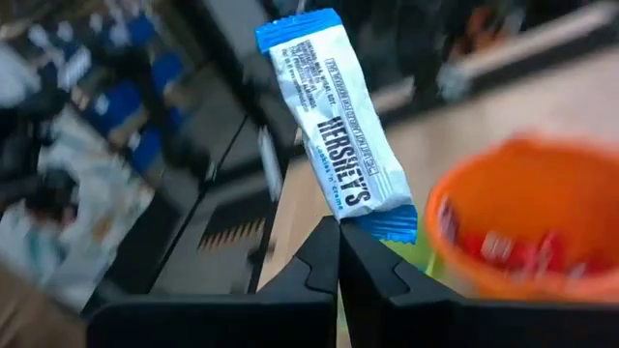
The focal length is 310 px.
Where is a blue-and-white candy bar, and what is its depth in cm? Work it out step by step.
Pixel: (333, 126)
Opposite edges: (304, 148), (377, 117)
Apparent size = sqrt((377 - 304)**2 + (148 - 117)**2) = 79 px
Actual size ~ 2.9 cm
Depth = focal length * actual size / apparent size = 310 * 2.9 / 79 = 11.4 cm
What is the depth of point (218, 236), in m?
2.202
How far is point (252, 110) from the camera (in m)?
0.694
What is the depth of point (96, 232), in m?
1.937
